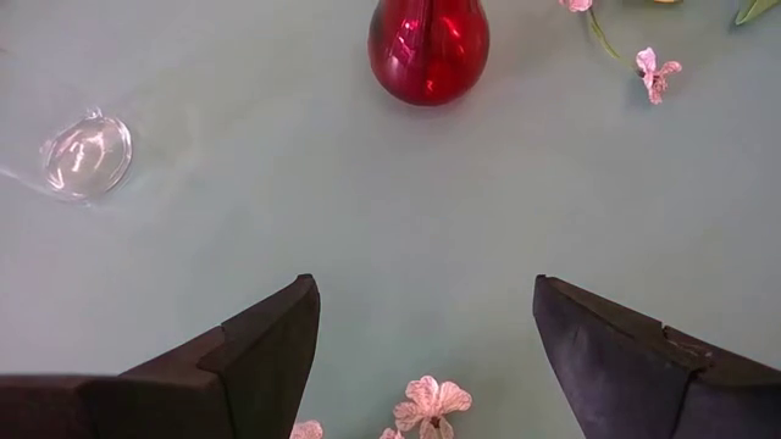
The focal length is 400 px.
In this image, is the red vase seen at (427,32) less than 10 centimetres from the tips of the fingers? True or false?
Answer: false
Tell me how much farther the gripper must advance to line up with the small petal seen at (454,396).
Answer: ~5.7 centimetres
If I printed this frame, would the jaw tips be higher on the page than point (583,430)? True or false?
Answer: true
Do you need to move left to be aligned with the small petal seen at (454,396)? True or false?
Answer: false
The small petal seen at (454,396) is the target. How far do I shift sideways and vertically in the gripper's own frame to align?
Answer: right by 2.0 centimetres; down by 9.2 centimetres
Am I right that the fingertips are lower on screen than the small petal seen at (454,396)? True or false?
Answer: false
